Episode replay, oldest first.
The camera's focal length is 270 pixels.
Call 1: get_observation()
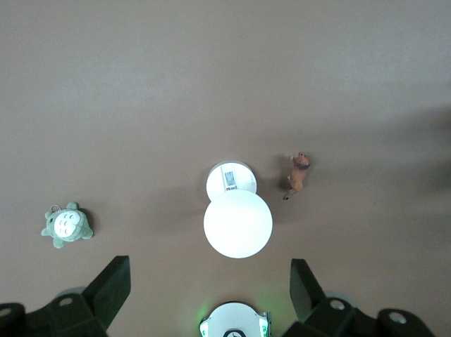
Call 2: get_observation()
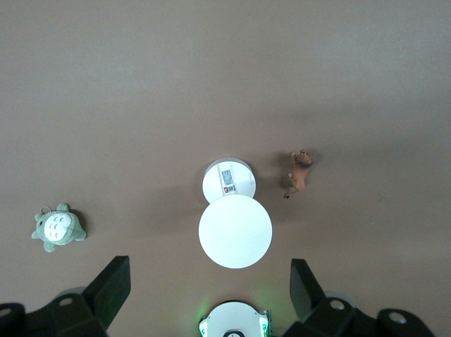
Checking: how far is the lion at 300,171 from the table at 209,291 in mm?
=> 407
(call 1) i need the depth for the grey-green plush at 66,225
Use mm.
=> 624
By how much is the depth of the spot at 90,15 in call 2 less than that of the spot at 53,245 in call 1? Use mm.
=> 170
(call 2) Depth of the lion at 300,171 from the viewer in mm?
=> 573
